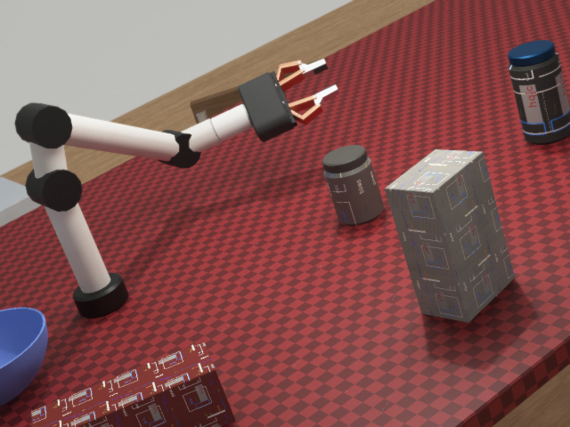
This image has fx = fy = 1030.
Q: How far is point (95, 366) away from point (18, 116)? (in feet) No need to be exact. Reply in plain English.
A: Taking depth into account, point (95, 366) and point (18, 116) are 1 foot apart.
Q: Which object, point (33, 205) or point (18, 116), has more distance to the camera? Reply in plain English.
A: Of the two, point (33, 205) and point (18, 116), the farther is point (33, 205).
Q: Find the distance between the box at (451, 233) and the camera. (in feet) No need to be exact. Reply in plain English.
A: The picture puts the box at (451, 233) at a depth of 4 feet.
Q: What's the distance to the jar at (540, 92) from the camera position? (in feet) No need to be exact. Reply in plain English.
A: The estimated depth of the jar at (540, 92) from the camera is 5 feet.
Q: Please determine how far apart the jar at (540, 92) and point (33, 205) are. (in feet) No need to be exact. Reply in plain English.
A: The jar at (540, 92) and point (33, 205) sit about 7 feet from each other.
